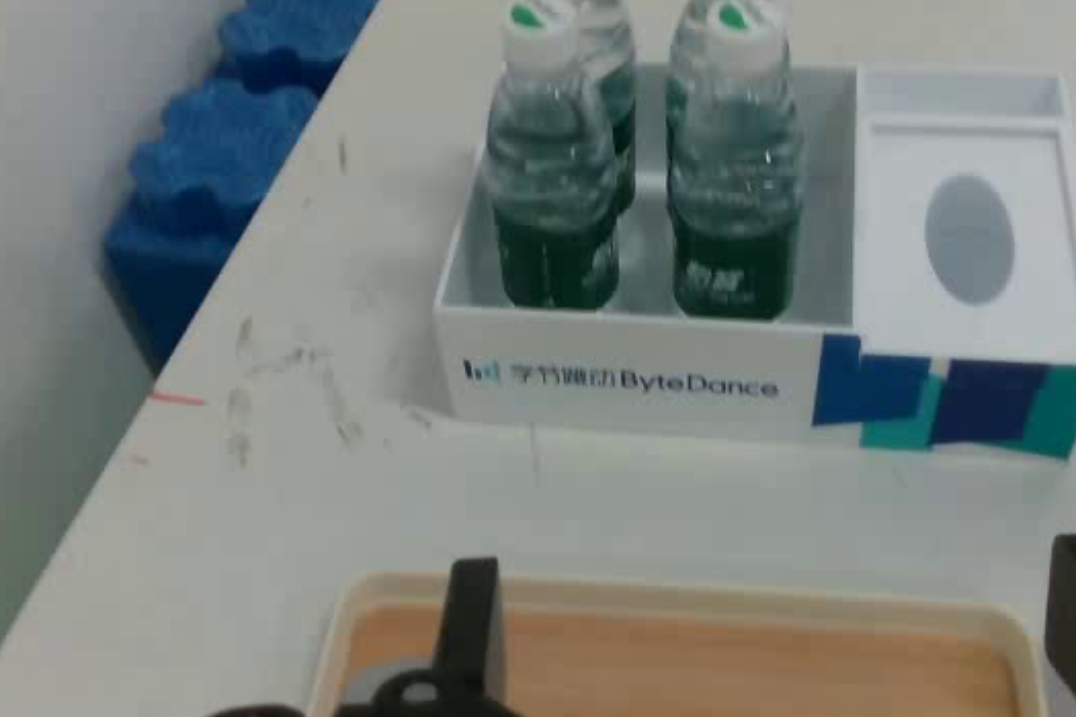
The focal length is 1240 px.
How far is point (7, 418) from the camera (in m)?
0.798
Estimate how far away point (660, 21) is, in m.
0.838
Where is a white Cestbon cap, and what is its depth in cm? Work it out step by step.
Position in the image: (749, 27)
Opposite edges: (708, 35), (785, 35)
Apparent size = 785 − 708 = 77 px
Actual size ≈ 3.1 cm
Depth = focal length × actual size / apparent size = 1240 × 3.1 / 77 = 49.9 cm
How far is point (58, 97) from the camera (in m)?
0.790
